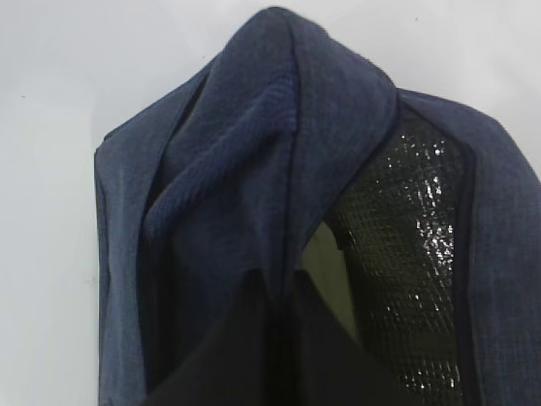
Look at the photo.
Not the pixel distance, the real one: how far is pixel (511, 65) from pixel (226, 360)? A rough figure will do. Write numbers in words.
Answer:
Fifteen inches.
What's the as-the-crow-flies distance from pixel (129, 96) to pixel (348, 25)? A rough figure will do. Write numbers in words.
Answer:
Seven inches.
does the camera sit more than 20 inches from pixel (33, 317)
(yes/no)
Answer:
No.
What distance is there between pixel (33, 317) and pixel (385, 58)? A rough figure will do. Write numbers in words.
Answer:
Eleven inches.
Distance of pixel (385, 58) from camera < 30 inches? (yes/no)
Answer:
Yes.
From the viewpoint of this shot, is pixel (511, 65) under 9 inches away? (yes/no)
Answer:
No.
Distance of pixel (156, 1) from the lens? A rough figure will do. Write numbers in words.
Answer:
Twelve inches.
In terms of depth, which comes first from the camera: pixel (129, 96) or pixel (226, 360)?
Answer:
Pixel (226, 360).
